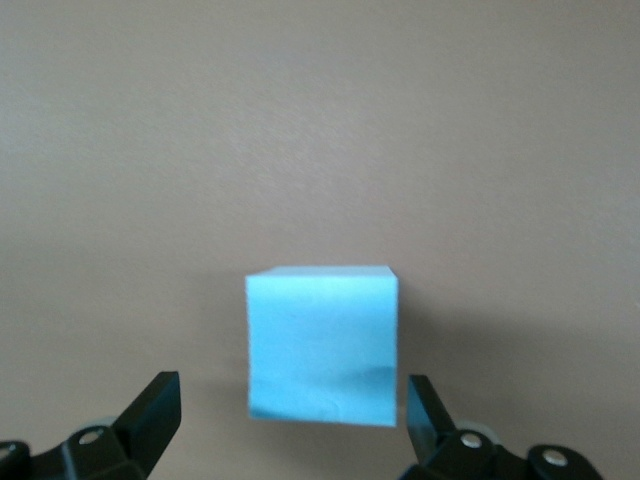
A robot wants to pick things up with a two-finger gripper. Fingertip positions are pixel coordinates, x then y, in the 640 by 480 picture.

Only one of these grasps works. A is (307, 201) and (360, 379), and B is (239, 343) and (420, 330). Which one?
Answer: B

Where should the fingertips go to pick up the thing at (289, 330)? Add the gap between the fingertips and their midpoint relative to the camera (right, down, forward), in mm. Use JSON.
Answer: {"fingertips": [[245, 329], [415, 332]], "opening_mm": 82, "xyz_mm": [3, 43, 187]}

